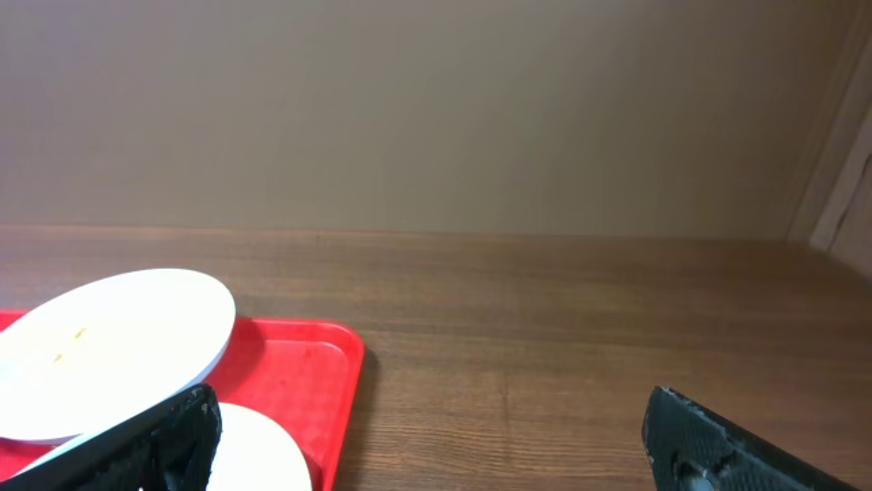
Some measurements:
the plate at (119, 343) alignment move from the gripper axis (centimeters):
26.8 to the left, 16.1 down
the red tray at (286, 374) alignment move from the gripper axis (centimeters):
11.6 to the left, 16.8 down
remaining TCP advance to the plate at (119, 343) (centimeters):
23.0
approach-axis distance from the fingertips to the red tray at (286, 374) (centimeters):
20.2
